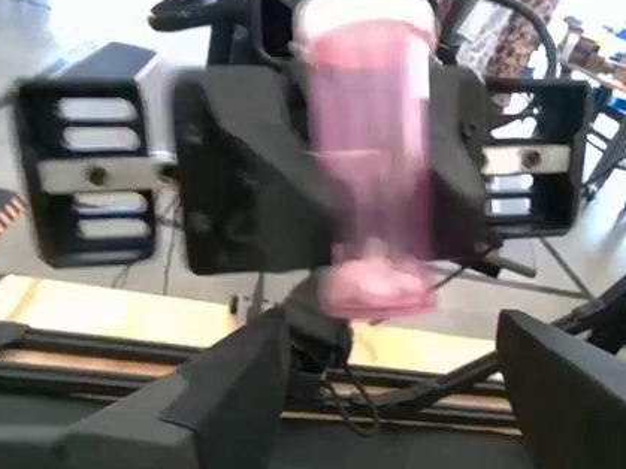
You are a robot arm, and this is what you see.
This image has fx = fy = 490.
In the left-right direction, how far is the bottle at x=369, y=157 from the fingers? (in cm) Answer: 0.6 left
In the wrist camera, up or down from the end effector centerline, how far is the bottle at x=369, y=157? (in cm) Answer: 4.1 up
